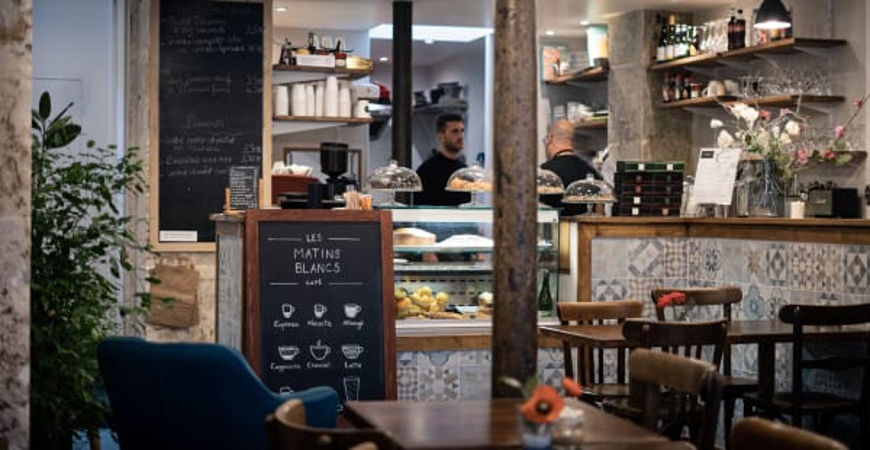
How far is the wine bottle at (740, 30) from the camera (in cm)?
916.4
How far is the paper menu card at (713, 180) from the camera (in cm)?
716.0
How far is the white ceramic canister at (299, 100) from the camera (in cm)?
942.2
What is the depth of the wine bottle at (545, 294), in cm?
644.5
